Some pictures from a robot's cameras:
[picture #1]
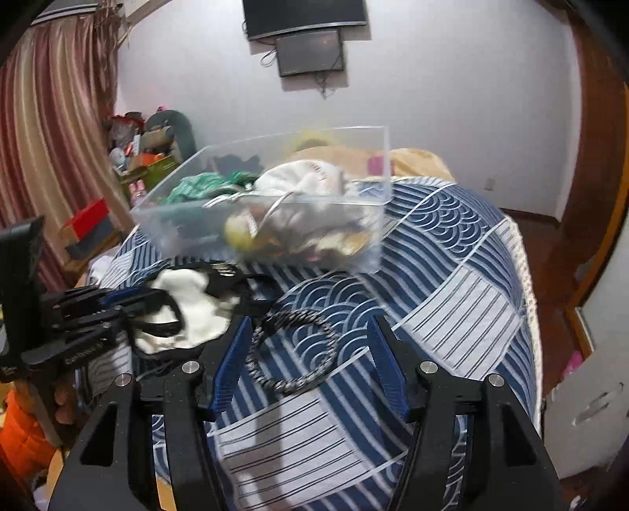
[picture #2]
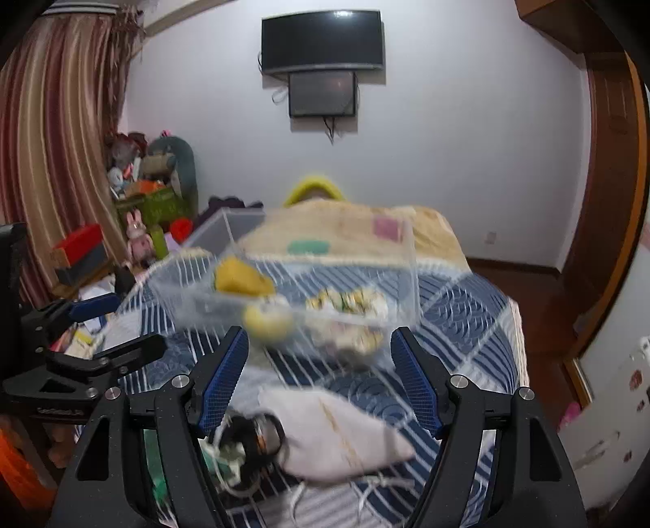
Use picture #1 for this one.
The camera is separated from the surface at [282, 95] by 128.2 centimetres.
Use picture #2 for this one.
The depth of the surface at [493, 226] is 146.2 centimetres.
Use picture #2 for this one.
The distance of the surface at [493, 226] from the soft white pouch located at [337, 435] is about 186.0 centimetres.
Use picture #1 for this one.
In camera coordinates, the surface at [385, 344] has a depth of 8.9 centimetres.
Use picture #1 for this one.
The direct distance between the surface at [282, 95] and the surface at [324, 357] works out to 159.8 centimetres.
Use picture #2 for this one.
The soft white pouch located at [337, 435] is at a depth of 14.2 centimetres.
